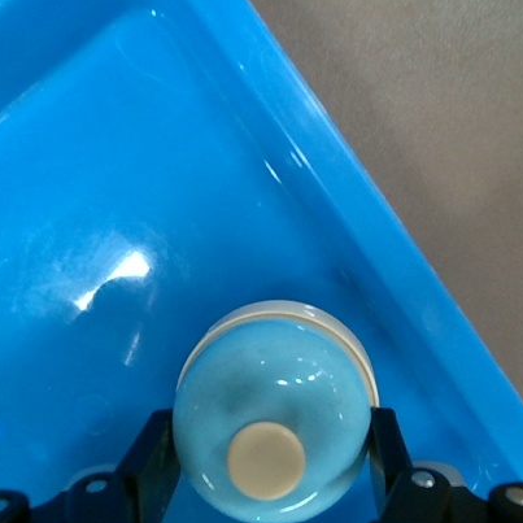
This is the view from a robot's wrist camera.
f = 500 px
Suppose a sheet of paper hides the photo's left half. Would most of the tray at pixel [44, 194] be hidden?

yes

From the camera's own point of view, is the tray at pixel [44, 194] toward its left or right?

left

